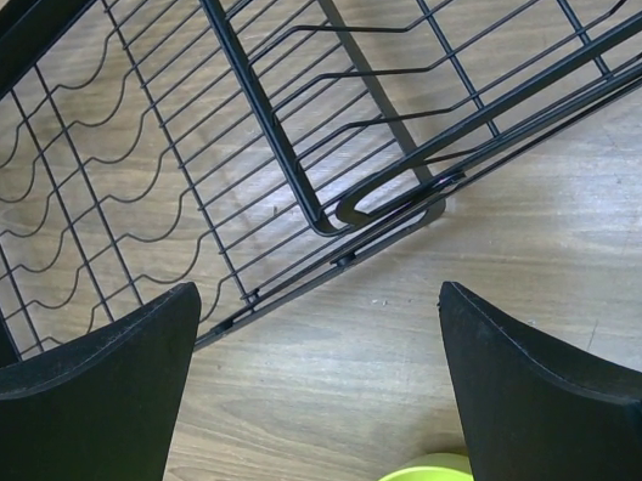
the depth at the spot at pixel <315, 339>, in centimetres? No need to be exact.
34 cm
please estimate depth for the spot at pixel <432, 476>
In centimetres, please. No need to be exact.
30 cm
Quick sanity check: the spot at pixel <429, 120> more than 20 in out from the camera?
Nope
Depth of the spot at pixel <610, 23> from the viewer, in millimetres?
252 mm
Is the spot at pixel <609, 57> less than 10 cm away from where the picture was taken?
Nope
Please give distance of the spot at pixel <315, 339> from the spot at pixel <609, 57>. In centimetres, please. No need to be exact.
25 cm
